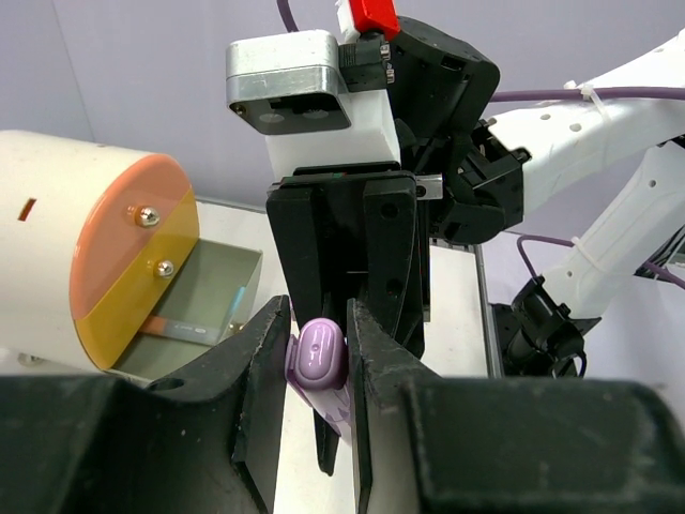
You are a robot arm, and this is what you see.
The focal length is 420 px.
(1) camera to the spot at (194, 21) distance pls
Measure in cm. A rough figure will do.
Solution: 62 centimetres.
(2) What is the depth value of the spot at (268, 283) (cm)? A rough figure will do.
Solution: 64 centimetres or so.
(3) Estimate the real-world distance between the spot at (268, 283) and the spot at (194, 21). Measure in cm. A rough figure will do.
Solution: Estimated: 41 centimetres.
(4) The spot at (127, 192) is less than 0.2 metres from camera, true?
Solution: No.
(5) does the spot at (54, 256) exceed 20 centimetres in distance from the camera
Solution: Yes.
